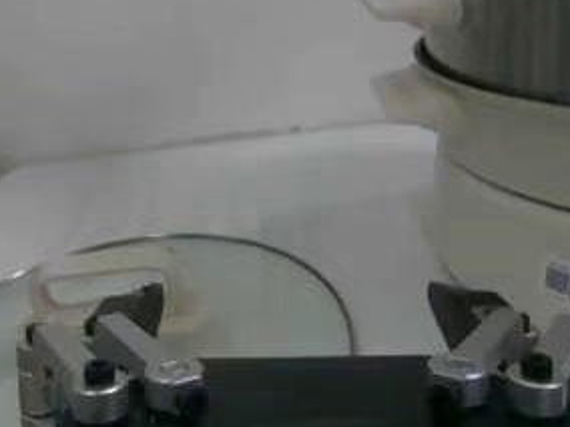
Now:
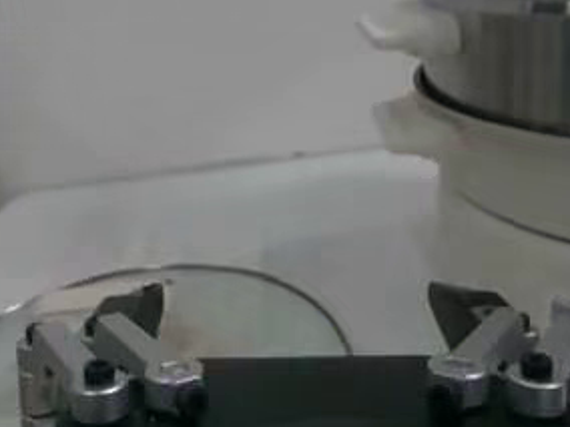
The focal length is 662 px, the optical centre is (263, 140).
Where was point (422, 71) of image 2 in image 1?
[423, 42]
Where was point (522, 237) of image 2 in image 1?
[519, 205]
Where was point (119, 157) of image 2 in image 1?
[118, 129]
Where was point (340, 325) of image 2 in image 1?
[340, 295]
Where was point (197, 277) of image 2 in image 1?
[200, 247]
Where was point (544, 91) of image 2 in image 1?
[544, 61]
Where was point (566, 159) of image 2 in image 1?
[564, 128]
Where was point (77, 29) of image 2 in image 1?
[76, 0]
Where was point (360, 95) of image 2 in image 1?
[358, 68]
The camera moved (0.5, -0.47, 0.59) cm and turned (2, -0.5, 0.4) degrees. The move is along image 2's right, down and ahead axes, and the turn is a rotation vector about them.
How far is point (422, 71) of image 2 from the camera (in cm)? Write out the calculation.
In image 1: (423, 42)
Lens distortion: small
Corrected for the turn = (423, 42) rotated by (-2, 0.5, -0.4) degrees = (428, 64)
Disparity in y = 64 - 71 = -7 px, too small to triangulate
Depth ≈ 41.6 cm
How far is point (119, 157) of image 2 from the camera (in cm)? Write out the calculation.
In image 1: (118, 129)
Lens distortion: small
Corrected for the turn = (118, 129) rotated by (-2, 0.5, -0.4) degrees = (124, 153)
Disparity in x = 124 - 119 = 5 px, too small to triangulate
Depth ≈ 73.0 cm
